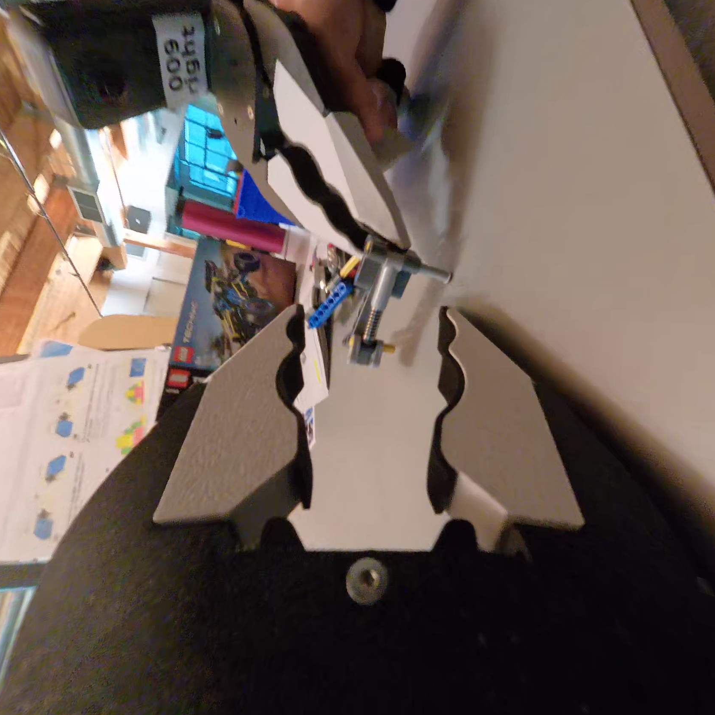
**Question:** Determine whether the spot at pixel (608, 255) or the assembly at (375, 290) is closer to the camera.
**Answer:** The spot at pixel (608, 255).

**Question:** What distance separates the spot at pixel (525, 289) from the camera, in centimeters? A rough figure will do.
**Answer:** ~12 cm.

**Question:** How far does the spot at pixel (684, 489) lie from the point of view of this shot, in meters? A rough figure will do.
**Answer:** ~0.07 m.

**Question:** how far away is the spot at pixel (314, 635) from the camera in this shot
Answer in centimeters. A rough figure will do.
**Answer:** ~5 cm.

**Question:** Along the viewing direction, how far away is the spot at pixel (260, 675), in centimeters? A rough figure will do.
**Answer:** ~4 cm.

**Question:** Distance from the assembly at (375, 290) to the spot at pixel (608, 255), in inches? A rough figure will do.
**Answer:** ~4 in.

